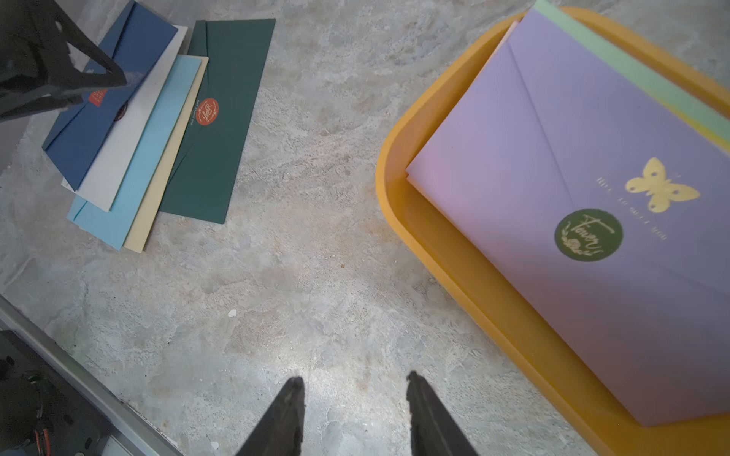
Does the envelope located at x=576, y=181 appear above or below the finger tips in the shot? In the shot, the envelope located at x=576, y=181 is above the finger tips.
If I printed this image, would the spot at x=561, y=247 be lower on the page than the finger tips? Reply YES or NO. NO.
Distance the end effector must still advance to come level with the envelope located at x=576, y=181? 8.1 centimetres along the approach axis.
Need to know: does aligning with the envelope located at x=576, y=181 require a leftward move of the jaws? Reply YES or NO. NO
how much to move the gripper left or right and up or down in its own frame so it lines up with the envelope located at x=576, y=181 It's 12.4 centimetres right and 5.2 centimetres up.
